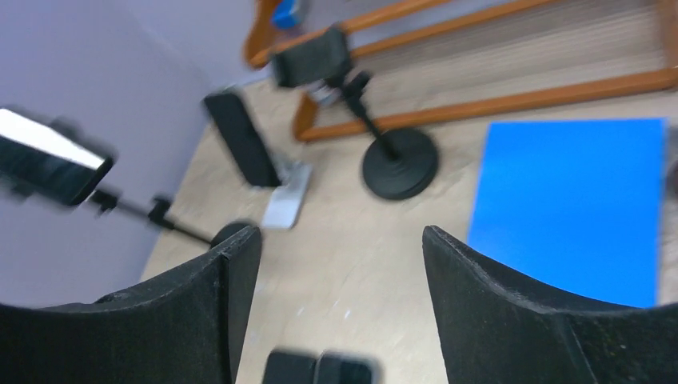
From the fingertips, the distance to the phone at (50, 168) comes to 35.6 cm.
